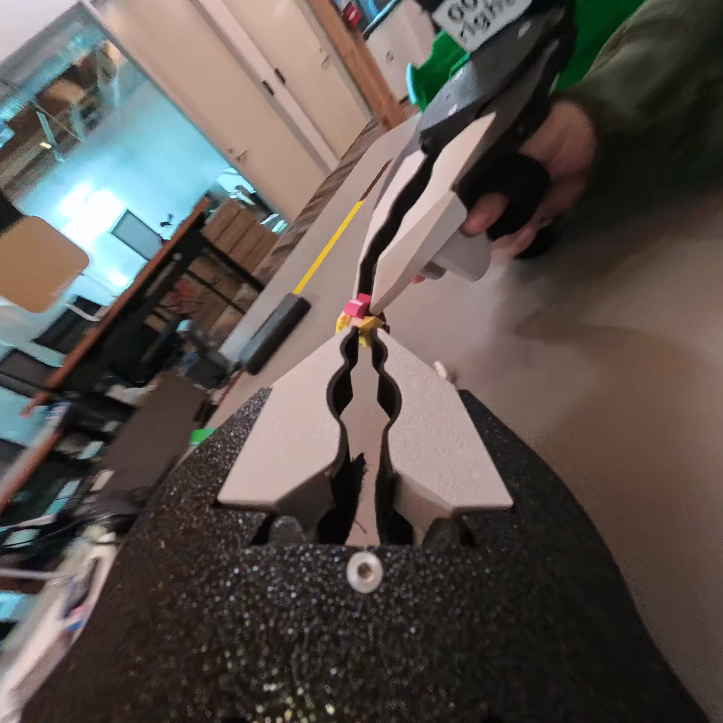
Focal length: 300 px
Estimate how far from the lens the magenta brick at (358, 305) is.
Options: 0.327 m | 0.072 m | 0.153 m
0.153 m
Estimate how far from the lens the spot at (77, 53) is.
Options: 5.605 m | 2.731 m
2.731 m
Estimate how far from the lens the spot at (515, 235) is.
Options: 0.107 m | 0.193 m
0.193 m
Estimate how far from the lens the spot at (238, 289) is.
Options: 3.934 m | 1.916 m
3.934 m
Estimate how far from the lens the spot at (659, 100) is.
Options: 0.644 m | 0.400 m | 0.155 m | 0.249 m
0.155 m
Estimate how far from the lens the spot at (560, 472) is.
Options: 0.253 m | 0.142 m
0.142 m
